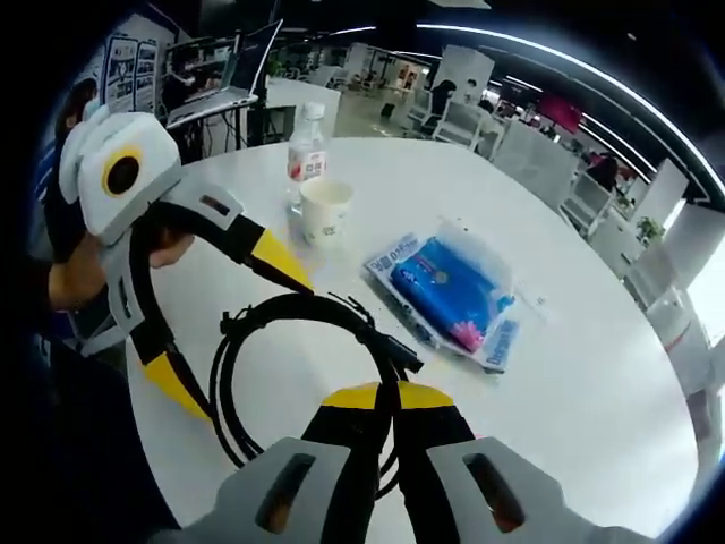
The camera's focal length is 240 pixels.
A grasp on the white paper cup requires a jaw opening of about 0.06 m.
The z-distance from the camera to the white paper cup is 0.26 m.
